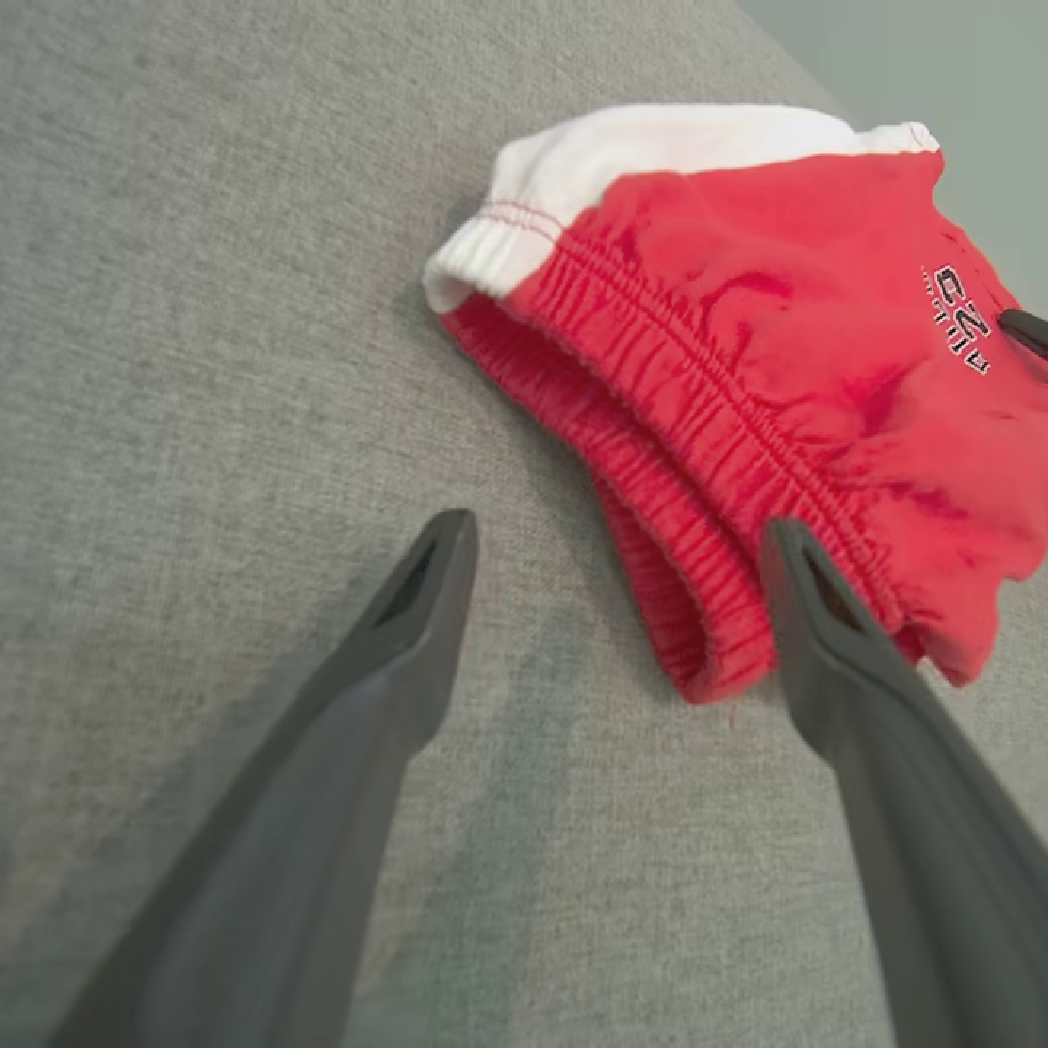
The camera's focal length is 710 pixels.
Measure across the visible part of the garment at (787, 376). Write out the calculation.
Actual size ≈ 13.4 cm
Opposite edges: (615, 109), (978, 673)
Size in the image = √((978 − 615)² + (673 − 109)²) = 671 px
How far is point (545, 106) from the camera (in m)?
0.161
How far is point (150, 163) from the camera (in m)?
0.099
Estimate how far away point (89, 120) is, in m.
0.095
